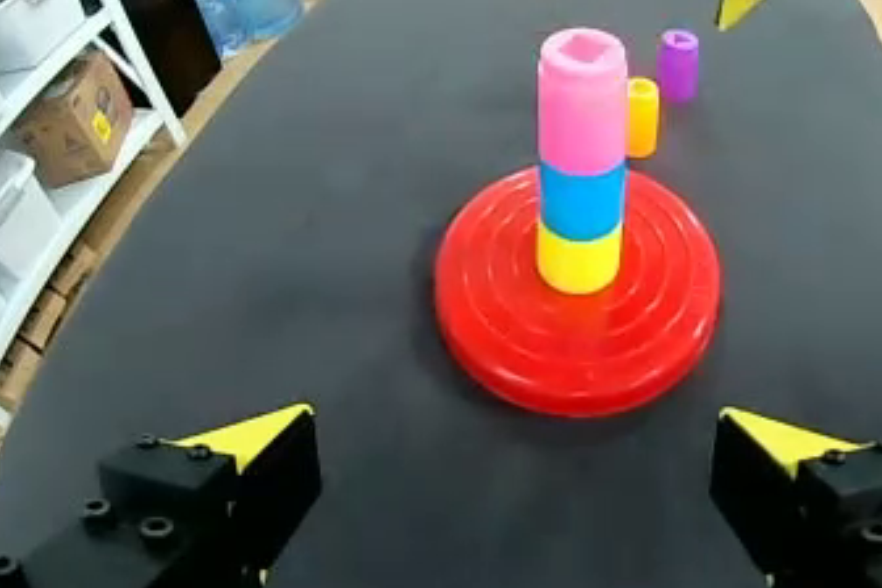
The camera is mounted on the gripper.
(1) A laser rangefinder at the camera fires one pulse that strikes both the pink cylinder at 584,64 and the purple cylinder at 678,51. Does the reflection off the pink cylinder at 584,64 come back later?
Solution: No.
(2) Hooking the purple cylinder at 678,51 and towing it leftward across the picture would take it which way, away from the centre or toward the centre?
Solution: Toward the centre.
(3) Which image direction, left or right, takes a centred tool toward the purple cylinder at 678,51?
Solution: Right.
(4) Does reaching the purple cylinder at 678,51 with the camera take a longer move than reaching the pink cylinder at 584,64?
Solution: Yes.
